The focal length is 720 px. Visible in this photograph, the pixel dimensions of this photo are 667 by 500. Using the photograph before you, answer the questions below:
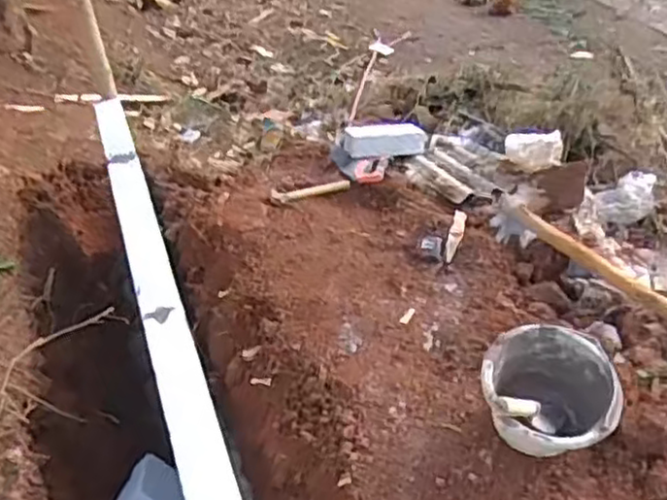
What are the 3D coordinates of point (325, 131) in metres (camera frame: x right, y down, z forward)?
(-0.031, -0.473, 2.849)

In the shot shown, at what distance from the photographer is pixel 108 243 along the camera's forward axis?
2.528 metres

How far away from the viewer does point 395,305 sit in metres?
1.754

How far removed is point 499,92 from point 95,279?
156.0 cm

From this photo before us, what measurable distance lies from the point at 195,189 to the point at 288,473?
1146mm

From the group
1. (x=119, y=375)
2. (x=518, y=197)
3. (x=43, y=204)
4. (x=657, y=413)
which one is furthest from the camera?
(x=43, y=204)

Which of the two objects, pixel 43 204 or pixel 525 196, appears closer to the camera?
pixel 525 196

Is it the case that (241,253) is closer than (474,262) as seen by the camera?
No

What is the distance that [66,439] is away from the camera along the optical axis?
4.971ft

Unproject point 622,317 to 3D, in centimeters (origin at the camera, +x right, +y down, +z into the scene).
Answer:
(66.1, 15.5, 162.9)

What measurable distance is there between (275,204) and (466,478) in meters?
1.094

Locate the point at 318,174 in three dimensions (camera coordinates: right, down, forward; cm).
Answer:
(-4.9, -25.5, 240.7)

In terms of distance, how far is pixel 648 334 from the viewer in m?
1.583

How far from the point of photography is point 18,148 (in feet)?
7.854

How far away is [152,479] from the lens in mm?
1543

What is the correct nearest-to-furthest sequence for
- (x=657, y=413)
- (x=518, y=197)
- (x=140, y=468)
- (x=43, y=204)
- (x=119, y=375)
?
(x=657, y=413), (x=140, y=468), (x=119, y=375), (x=518, y=197), (x=43, y=204)

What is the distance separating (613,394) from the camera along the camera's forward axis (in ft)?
4.444

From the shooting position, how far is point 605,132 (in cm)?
216.3

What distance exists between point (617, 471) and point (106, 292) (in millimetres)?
1527

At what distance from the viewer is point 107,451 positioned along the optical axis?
5.108ft

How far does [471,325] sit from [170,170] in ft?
4.238

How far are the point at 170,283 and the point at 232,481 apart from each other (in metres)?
0.642

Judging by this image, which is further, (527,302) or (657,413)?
(527,302)
